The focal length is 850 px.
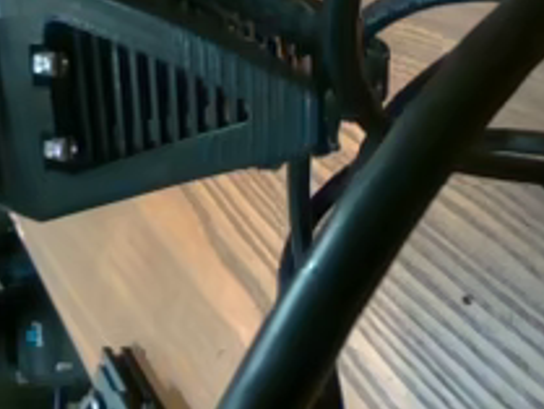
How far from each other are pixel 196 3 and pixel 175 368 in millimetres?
333

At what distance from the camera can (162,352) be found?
0.524m

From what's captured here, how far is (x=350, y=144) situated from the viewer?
38.3cm

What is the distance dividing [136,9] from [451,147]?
0.115 metres

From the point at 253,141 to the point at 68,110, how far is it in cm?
4.5

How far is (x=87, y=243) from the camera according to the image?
2.127 feet

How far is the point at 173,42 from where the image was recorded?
174 mm

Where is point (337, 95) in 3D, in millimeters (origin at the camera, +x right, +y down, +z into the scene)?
(12, -22, 167)

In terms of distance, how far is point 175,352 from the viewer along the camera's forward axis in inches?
19.97

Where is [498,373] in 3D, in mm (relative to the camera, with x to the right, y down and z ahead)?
(77, 58, 305)

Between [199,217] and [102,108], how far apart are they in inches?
12.27

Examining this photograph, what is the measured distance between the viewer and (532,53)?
0.265 feet

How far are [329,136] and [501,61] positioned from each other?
0.096 meters

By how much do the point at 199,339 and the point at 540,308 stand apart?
238 mm

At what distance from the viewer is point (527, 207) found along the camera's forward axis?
11.84 inches

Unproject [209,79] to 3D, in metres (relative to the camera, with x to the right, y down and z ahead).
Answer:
(-0.013, -0.026, 0.175)

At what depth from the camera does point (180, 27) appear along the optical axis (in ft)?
0.567

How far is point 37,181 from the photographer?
0.645 ft
